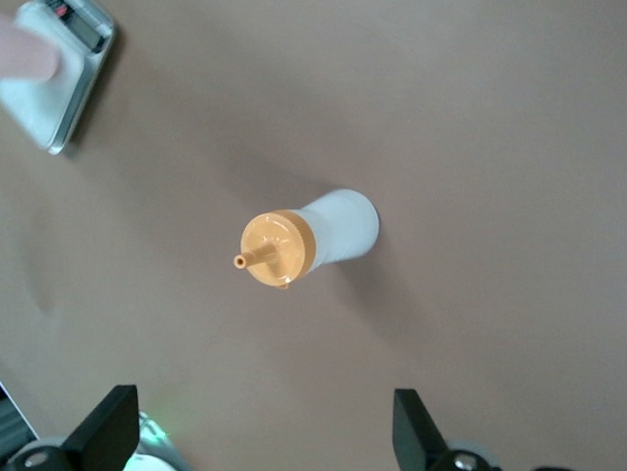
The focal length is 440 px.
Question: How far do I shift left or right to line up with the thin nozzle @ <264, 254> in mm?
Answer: left by 11 mm

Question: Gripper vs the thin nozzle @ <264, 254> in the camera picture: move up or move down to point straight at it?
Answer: up

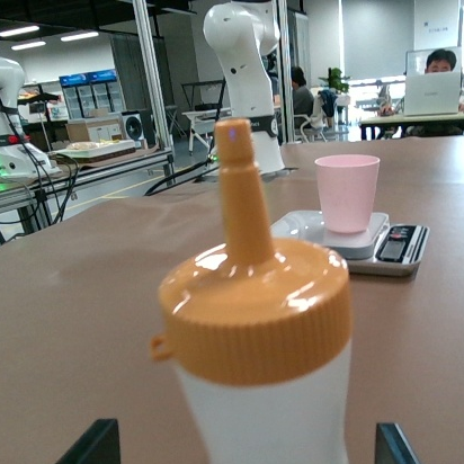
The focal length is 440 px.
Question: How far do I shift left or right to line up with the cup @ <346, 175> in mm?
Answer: right by 88 mm

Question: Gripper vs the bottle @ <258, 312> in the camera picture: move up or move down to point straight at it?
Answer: up

